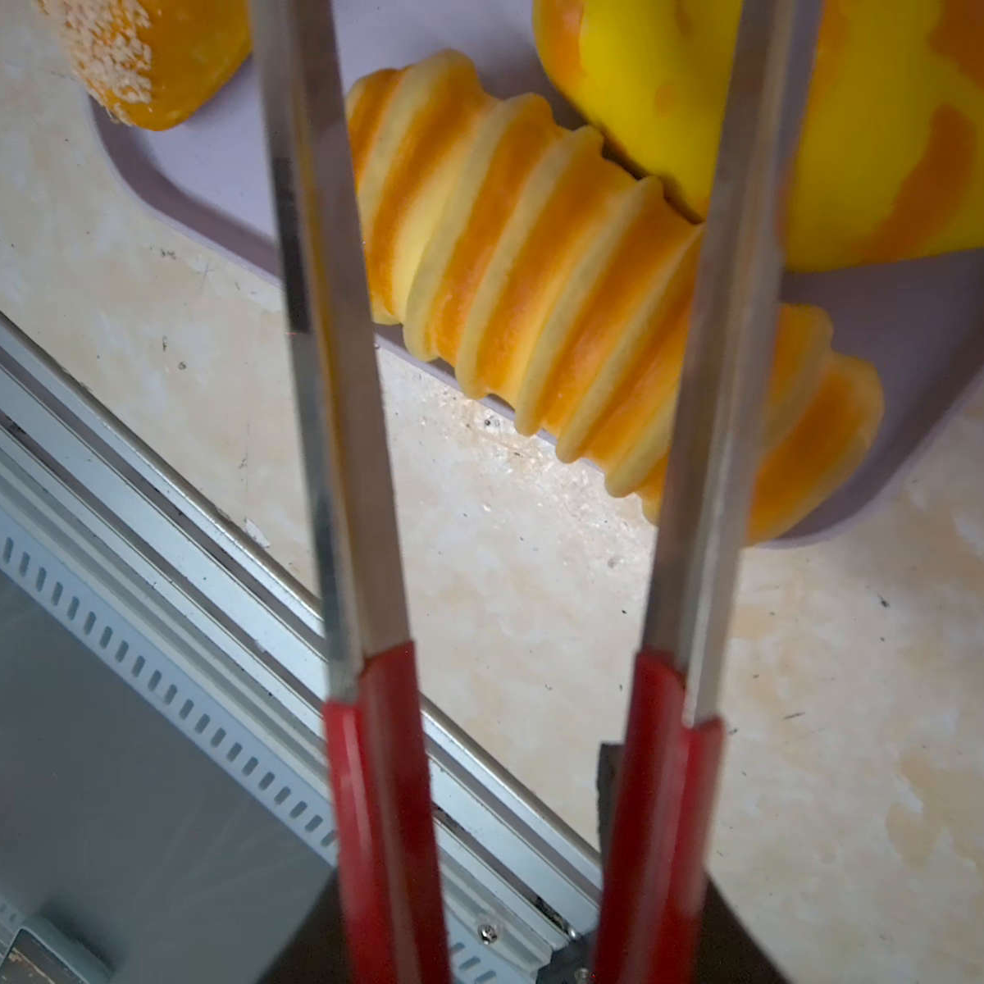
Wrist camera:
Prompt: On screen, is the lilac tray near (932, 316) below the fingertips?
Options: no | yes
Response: no

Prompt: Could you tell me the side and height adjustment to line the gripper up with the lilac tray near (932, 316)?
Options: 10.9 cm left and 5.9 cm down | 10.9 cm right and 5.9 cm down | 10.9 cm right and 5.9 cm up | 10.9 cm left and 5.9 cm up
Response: 10.9 cm right and 5.9 cm up

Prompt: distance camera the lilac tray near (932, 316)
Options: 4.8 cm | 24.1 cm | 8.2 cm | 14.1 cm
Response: 14.1 cm

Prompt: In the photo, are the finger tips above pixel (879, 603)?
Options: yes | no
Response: no

